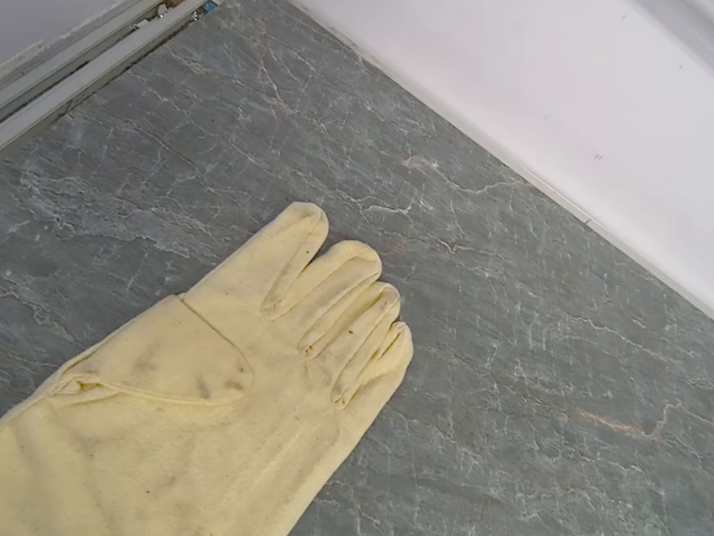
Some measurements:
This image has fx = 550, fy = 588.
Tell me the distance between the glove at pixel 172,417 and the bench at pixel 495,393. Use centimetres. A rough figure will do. 21
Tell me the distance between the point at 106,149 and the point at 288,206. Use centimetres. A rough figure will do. 11
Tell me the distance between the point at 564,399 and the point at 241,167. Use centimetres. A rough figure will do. 29
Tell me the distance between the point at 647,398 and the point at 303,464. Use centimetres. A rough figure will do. 31
